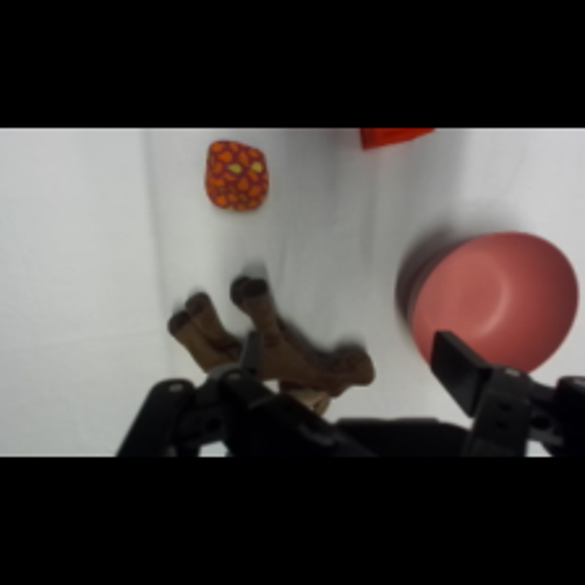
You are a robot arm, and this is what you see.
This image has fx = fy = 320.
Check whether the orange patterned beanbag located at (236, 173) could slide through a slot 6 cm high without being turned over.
Yes.
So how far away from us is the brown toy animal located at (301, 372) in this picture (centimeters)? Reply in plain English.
36.4 cm.
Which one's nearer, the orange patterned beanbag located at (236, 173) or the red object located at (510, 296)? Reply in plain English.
The orange patterned beanbag sits closer.
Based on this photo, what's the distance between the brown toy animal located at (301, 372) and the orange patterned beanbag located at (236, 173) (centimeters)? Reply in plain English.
Approximately 22.5 cm.
